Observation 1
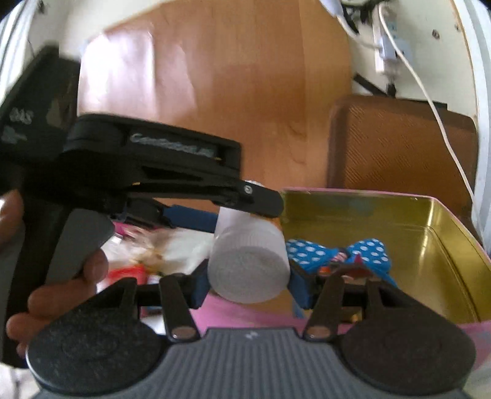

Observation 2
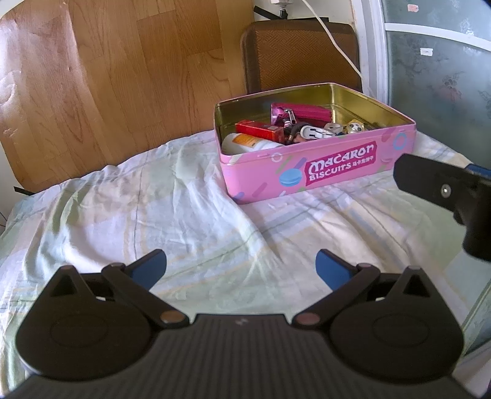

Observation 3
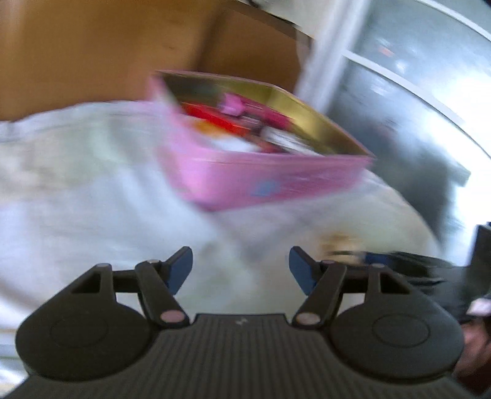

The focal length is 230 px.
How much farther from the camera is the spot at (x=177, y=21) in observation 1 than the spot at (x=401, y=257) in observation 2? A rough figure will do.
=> 7 in
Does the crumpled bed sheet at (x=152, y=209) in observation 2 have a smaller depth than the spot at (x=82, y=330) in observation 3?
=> Nope
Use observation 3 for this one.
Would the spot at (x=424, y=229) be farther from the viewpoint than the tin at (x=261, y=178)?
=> Yep
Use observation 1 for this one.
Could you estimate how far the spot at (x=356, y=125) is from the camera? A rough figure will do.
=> 14 in
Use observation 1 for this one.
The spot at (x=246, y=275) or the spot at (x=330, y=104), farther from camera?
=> The spot at (x=330, y=104)
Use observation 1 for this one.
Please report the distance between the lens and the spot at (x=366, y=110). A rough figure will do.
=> 14 in
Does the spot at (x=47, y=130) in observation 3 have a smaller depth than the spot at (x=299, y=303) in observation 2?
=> Nope
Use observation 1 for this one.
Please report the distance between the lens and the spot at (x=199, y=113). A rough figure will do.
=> 17 in
